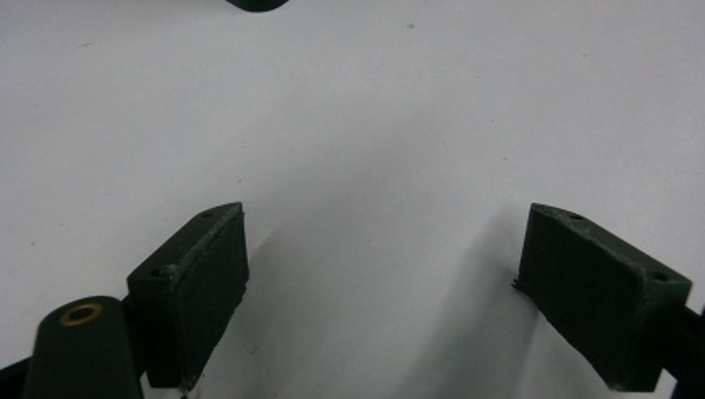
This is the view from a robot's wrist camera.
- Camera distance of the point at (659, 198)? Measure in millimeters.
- 122 mm
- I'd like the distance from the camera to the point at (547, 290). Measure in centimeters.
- 8.2 cm
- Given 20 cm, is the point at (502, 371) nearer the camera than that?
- yes
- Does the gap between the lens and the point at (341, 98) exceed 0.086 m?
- yes
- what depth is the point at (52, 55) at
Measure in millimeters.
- 151 mm
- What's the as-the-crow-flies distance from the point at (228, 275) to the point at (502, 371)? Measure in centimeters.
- 7.7 cm
